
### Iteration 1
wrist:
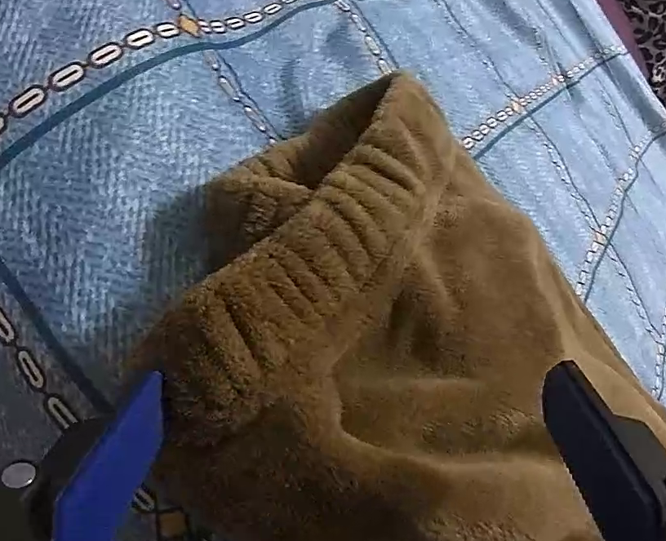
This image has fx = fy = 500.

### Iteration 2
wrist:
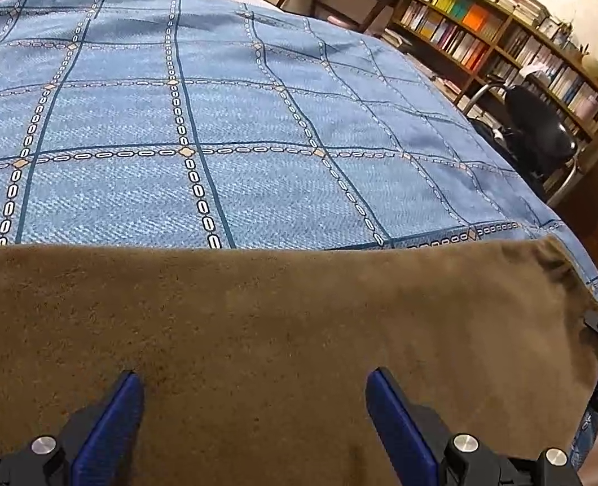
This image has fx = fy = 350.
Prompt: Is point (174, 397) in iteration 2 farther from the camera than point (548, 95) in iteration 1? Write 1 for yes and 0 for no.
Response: 0


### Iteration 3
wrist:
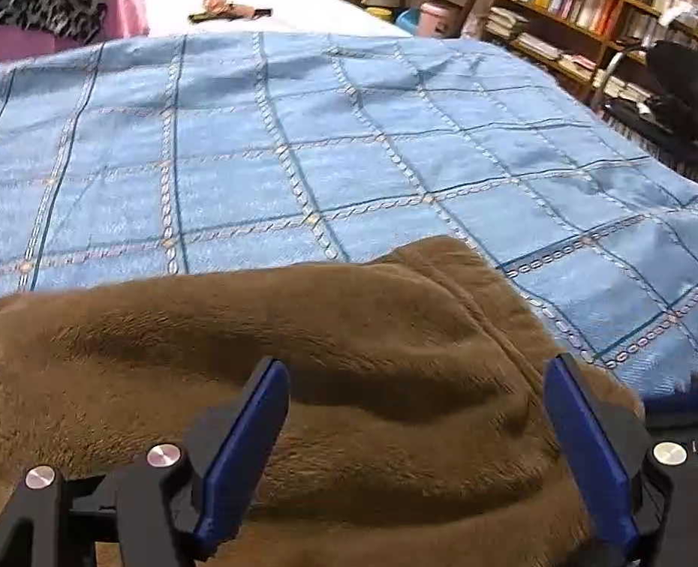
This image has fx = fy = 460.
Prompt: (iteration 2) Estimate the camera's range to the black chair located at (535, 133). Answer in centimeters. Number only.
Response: 132.0

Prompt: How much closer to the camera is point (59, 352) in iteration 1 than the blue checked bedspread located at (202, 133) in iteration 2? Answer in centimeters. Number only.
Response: 16.3

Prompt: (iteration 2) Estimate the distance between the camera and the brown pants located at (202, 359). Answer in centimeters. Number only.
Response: 12.3

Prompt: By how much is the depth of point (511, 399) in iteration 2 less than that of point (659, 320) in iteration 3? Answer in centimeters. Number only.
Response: 19.1

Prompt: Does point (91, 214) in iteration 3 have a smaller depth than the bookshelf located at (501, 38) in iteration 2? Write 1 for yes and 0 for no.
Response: 1

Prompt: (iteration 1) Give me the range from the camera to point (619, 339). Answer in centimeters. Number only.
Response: 34.8

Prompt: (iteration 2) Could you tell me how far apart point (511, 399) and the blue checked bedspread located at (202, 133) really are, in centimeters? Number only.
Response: 31.1

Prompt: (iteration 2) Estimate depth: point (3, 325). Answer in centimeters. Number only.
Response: 9.9

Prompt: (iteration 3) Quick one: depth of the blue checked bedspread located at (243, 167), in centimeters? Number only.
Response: 46.3

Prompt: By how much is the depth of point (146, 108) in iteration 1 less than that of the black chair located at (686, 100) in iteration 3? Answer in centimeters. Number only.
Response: 112.4

